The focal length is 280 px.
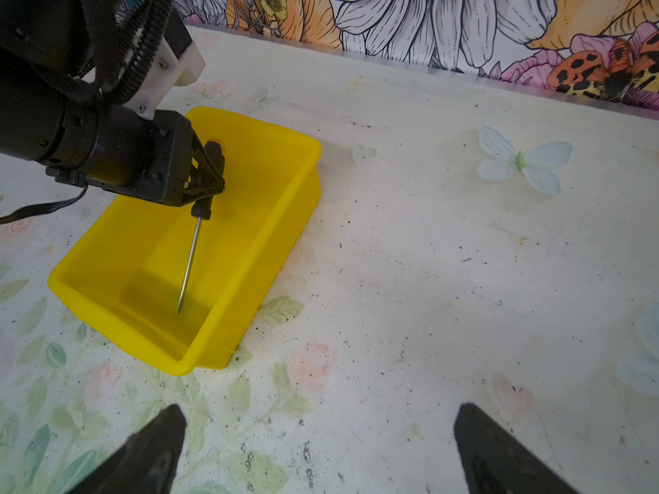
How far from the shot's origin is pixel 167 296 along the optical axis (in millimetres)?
311

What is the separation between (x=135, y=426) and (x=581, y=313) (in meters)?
0.439

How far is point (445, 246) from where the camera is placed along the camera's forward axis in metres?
0.306

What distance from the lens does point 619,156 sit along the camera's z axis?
1.094 feet

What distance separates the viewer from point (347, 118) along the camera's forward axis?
0.410m

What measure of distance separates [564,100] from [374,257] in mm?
340

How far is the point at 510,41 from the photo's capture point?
39.5 centimetres

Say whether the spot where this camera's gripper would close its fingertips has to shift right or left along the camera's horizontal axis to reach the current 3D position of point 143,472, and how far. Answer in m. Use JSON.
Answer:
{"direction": "left", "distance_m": 0.044}

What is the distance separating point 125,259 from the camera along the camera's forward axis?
305 millimetres

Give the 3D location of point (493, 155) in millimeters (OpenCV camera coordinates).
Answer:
(202, -105, 353)

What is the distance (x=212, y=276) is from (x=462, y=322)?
272mm

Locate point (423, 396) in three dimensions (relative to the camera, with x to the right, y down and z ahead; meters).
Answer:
(0.084, 0.126, 0.245)

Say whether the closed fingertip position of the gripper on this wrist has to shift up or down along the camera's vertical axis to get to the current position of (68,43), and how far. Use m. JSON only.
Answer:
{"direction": "up", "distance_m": 0.151}

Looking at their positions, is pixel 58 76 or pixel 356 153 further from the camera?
pixel 356 153

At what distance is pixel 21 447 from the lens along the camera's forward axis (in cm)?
25.8

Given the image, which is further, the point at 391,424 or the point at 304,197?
the point at 304,197

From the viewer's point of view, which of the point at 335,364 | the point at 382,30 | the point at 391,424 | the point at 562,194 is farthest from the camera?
the point at 382,30

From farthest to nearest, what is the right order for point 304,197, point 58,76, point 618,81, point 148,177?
point 618,81, point 304,197, point 148,177, point 58,76

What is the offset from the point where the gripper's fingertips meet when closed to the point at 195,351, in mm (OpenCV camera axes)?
(-100, 21, 116)

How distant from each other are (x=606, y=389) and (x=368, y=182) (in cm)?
29.1

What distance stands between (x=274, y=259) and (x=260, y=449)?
0.541 feet

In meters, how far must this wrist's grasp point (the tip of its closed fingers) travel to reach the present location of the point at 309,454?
0.184

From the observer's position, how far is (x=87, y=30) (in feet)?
0.468

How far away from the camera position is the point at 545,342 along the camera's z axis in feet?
0.836

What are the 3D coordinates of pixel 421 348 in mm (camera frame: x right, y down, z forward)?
(88, 92, 263)

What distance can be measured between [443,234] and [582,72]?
29.8cm

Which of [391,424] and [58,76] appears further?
[391,424]
